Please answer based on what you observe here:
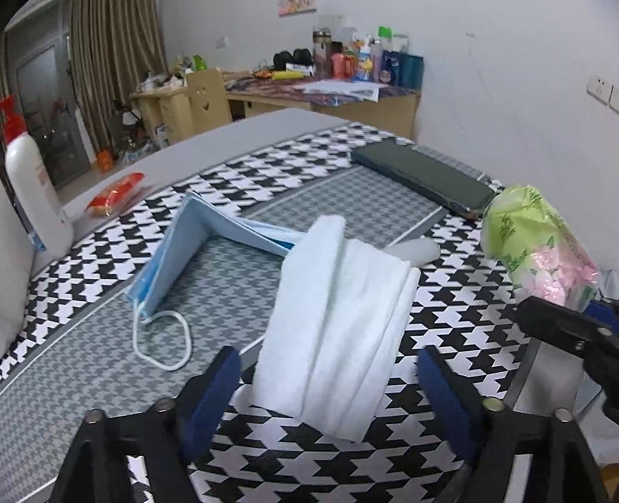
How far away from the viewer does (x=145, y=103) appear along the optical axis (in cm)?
187.8

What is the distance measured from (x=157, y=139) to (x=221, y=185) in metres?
2.341

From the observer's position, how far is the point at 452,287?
168 mm

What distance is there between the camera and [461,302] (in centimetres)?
15.8

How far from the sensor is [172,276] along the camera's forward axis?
165 millimetres

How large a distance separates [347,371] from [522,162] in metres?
1.003

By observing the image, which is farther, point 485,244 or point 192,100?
point 192,100

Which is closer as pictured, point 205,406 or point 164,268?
point 205,406

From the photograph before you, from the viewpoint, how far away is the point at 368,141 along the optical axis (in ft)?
1.203

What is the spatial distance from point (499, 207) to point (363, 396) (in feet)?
0.372

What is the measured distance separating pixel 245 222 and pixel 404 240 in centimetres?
12.1

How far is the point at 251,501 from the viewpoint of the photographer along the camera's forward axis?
81 millimetres

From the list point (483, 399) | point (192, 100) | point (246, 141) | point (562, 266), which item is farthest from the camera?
point (192, 100)

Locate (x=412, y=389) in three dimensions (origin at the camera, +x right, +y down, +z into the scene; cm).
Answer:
(5.2, 7.0, 11.9)

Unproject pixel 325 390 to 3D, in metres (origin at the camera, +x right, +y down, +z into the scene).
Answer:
(0.007, 0.063, 0.113)

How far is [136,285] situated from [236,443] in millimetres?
104

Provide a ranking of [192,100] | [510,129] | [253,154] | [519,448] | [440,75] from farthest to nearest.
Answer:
[192,100] → [440,75] → [510,129] → [253,154] → [519,448]

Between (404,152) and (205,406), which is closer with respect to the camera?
(205,406)

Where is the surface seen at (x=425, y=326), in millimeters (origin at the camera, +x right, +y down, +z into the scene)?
(68, 44, 147)

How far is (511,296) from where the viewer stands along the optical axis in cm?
15.8

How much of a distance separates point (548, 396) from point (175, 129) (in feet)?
6.475

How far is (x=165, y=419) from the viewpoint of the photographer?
0.195 feet

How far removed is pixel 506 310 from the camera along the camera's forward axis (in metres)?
0.150
